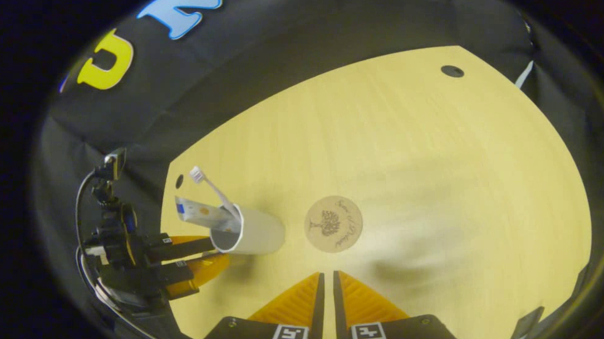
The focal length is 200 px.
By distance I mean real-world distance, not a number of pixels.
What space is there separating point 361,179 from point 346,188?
1.16 inches

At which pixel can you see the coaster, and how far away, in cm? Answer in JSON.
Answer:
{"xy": [334, 223], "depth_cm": 29.8}

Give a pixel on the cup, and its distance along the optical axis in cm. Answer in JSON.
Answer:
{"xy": [253, 232], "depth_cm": 26.0}

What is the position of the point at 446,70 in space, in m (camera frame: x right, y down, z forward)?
(0.328, -0.297, 0.342)

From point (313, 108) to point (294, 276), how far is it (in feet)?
1.322

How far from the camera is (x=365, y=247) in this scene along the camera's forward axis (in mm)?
257

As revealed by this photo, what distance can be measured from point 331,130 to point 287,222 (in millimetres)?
221

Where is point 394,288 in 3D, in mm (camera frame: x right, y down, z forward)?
(125, 177, 206)

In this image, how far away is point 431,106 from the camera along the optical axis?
0.320m

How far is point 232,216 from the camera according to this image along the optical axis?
0.256 metres

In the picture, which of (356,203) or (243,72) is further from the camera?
(243,72)

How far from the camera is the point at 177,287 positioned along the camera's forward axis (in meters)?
0.184

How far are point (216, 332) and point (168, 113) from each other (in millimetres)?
744

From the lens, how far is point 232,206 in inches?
10.01

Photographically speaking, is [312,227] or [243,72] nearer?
[312,227]

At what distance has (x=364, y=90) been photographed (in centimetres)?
42.0

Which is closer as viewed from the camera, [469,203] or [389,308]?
[389,308]

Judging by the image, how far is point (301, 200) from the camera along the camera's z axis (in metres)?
0.348

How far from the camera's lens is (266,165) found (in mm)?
431
